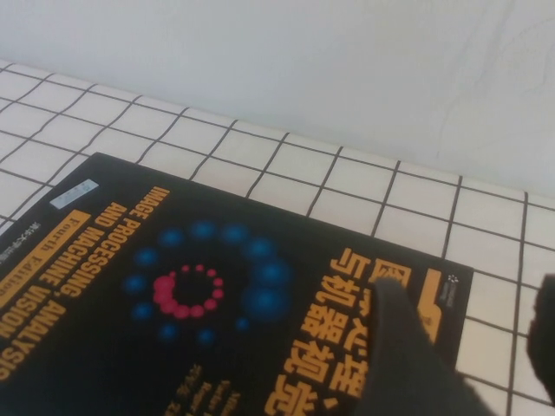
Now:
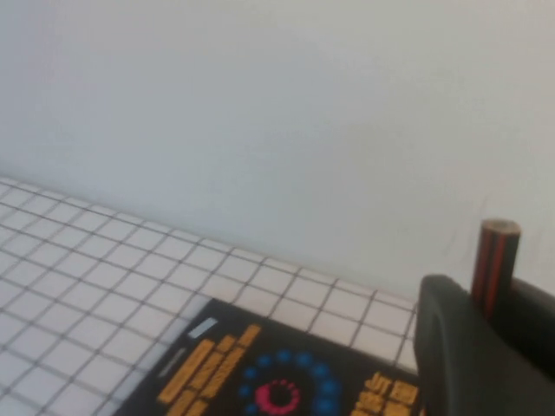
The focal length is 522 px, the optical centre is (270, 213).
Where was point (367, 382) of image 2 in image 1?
[333, 262]
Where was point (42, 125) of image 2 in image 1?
out of view
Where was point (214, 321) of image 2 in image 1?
[94, 185]
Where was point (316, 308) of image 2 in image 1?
[258, 171]
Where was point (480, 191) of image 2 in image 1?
out of view
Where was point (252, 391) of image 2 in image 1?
[148, 283]
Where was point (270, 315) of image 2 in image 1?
[188, 182]
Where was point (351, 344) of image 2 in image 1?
[308, 216]
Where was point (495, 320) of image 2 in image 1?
on the gripper
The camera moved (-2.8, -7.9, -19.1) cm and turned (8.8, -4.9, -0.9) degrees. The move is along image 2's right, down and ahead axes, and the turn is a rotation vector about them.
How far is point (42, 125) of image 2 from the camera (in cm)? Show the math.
Same point in image 1: out of view, so can't triangulate
Depth by eye ≈ 75.2 cm
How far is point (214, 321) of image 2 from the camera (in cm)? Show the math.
Same point in image 1: (94, 185)
Lens distortion: small
Without the rotation = (94, 185) rotated by (-8.8, 4.9, 0.9) degrees = (142, 263)
Disparity in x = 142 - 214 = -72 px
Pixels from centre = 142 - 270 = -128 px
Depth = (focal length × move right - pixels from centre × move ahead) / disparity = (522 × (-2.8) - (-128) × (-19.1)) / (-72) = (-1461.6 - 2444.8) / (-72) = -3906.4 / (-72) = 54.3 cm
